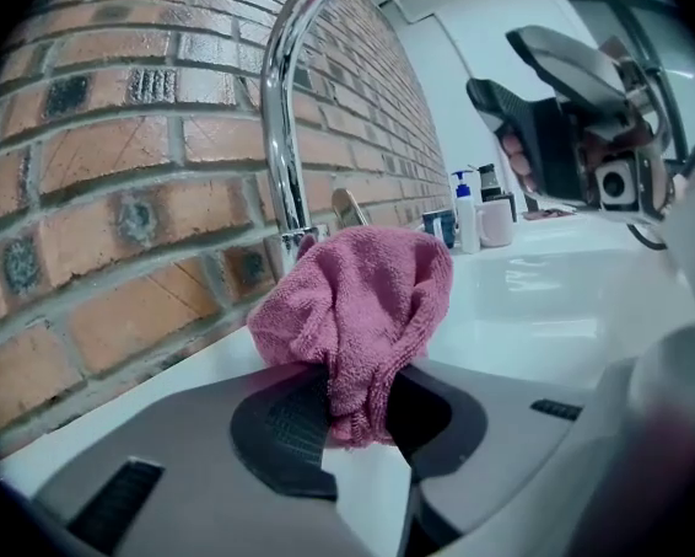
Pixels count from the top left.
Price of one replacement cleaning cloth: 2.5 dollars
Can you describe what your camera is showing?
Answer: A gripper holds a bunched-up pink cloth near a chrome faucet and a white sink, with a pump bottle and a mug in the background and another gripper device at the upper right.
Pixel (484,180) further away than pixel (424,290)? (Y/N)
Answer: Y
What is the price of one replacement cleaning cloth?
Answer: 2.5 dollars
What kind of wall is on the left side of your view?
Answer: It is a brick wall with grey mortar between the bricks.
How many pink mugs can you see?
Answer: One
